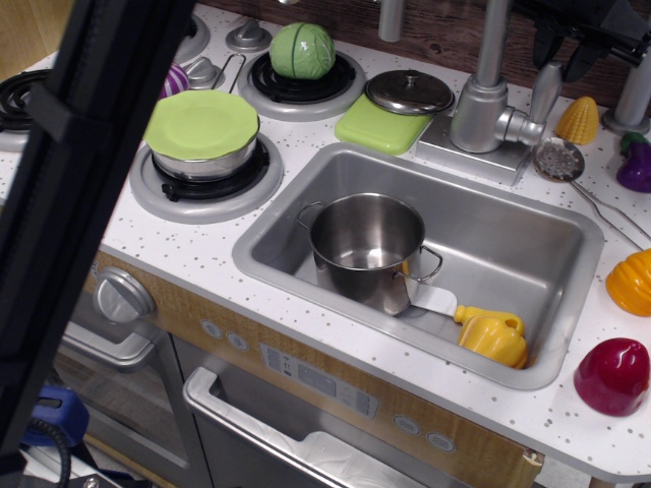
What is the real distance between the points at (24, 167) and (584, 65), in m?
0.422
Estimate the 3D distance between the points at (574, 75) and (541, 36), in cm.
4.3
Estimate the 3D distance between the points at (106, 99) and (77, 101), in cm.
0.7
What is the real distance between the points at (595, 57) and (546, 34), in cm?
3.9
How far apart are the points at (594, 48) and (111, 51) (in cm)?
39.5
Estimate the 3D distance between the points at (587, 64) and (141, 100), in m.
0.397
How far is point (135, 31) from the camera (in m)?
0.151
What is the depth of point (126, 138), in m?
0.165
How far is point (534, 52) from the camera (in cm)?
48.4
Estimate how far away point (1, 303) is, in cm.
16.8
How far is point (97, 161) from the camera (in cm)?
16.2
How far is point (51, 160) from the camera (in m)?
0.158
